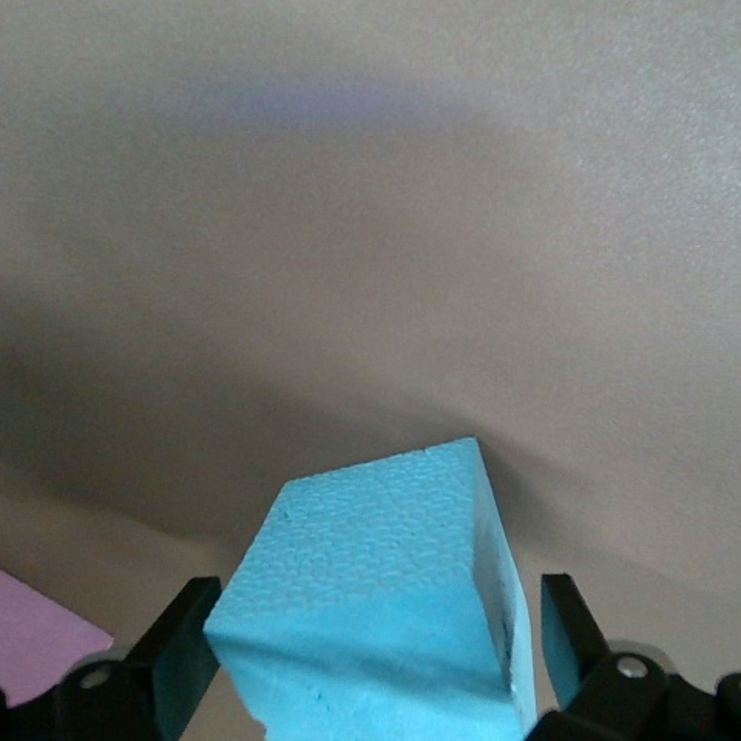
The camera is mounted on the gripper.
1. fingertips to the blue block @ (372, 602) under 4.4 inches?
yep
